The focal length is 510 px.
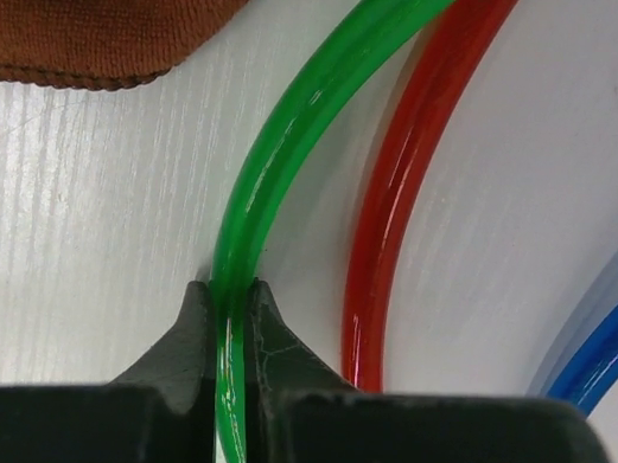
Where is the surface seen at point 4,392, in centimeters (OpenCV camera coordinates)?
(-2.1, 1.1, 3.2)

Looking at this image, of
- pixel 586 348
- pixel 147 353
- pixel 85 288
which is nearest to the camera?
pixel 147 353

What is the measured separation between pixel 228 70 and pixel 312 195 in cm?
4.0

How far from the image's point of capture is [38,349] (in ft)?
0.500

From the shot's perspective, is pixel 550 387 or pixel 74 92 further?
pixel 550 387

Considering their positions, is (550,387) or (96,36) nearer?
(96,36)

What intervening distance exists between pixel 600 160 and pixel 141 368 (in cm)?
13.1

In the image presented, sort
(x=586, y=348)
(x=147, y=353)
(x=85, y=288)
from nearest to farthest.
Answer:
(x=147, y=353) → (x=85, y=288) → (x=586, y=348)

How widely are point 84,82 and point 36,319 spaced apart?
0.079 m

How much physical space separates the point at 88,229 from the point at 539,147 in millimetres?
125

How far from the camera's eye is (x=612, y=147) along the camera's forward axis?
14.7cm

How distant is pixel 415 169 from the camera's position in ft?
0.453

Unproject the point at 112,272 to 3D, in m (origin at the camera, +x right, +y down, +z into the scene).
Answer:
(-0.058, 0.012, 0.145)

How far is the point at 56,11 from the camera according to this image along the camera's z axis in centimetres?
10.6

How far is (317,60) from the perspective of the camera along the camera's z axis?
0.123 metres

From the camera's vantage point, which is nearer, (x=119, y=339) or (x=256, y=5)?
(x=256, y=5)

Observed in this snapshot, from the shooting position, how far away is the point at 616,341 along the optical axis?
165 mm

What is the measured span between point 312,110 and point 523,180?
64 millimetres

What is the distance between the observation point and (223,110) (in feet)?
0.427

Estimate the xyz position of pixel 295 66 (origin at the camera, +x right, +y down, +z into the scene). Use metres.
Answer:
(-0.004, -0.041, 0.128)

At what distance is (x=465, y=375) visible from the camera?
0.174m

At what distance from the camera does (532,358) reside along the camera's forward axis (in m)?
0.174

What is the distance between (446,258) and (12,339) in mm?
135
